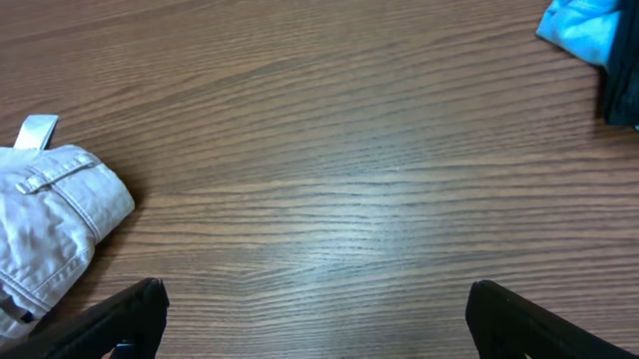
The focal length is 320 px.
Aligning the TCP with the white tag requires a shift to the left.
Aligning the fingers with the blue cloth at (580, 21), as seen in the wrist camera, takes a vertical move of 7.9 cm up.
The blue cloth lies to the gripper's right.
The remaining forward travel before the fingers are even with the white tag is 25.2 cm.
